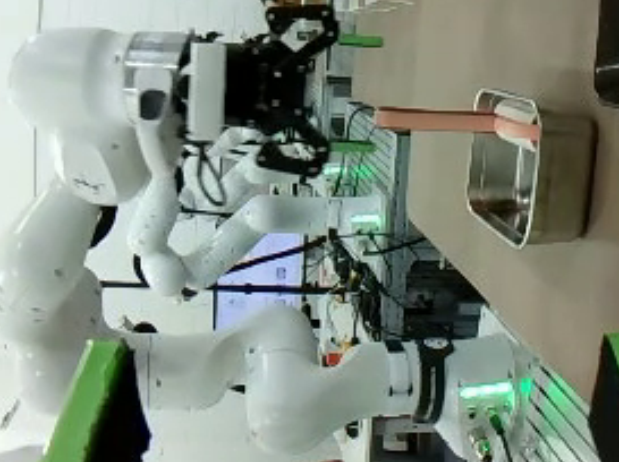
proximity winner the spot at <586, 109> vs the spot at <452, 422> - The spot at <586, 109>.
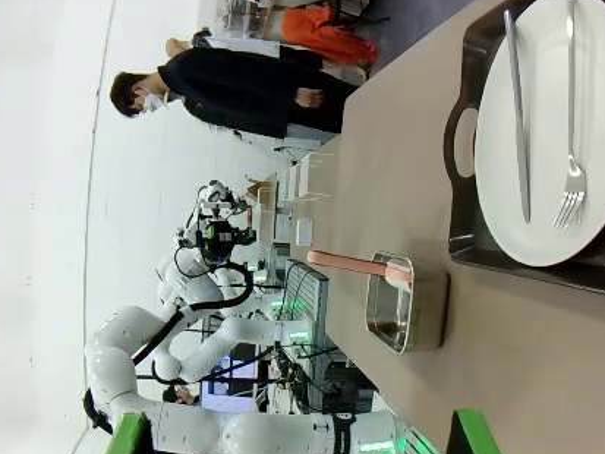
proximity winner the spot at <41, 381> vs the plate seen at <560, 128> - The plate seen at <560, 128>.
